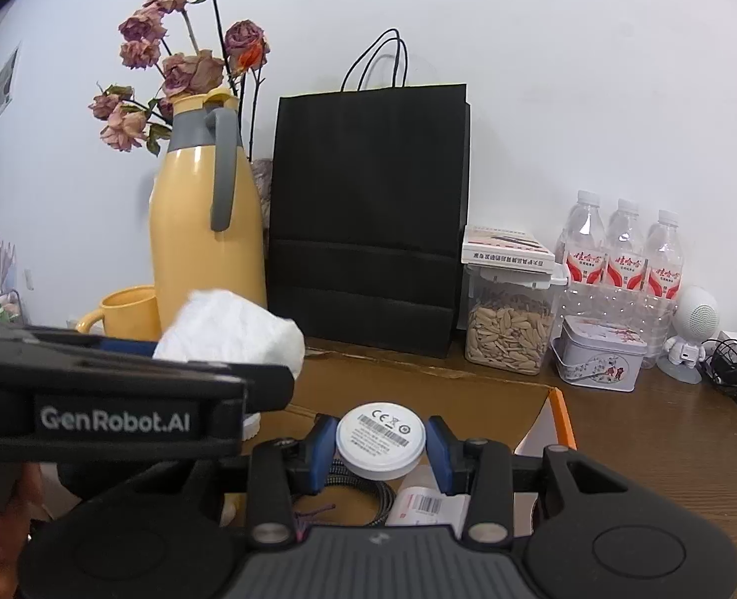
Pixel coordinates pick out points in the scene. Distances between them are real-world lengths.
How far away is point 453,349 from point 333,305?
0.539 ft

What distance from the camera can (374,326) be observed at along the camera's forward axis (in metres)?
0.467

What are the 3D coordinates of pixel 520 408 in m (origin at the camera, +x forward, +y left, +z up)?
(0.253, -0.115, -0.080)

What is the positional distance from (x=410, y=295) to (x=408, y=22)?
0.424 meters

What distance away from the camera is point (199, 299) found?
0.175 metres

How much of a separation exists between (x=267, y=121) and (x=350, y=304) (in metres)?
0.356

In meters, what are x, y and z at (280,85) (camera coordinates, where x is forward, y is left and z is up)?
(0.540, 0.149, 0.364)

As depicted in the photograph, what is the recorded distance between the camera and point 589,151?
1.389 feet

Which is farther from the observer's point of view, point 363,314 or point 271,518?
point 363,314

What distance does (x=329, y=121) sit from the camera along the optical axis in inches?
17.00

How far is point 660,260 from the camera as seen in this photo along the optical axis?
15.13 inches

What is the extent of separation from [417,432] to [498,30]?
0.556m

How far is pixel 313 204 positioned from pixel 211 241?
0.498 feet

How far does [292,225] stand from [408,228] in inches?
6.16

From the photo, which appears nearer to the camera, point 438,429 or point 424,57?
point 438,429

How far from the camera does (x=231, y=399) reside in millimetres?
81

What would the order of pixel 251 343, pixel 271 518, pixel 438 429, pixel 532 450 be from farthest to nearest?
pixel 532 450
pixel 251 343
pixel 438 429
pixel 271 518

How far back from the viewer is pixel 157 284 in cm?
39.1

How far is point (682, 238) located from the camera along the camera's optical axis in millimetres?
397

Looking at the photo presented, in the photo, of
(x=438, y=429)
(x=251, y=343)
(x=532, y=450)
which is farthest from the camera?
(x=532, y=450)

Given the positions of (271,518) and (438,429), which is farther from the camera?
(438,429)

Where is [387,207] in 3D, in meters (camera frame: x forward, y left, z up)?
(0.429, -0.022, 0.109)

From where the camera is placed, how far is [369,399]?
0.295 meters
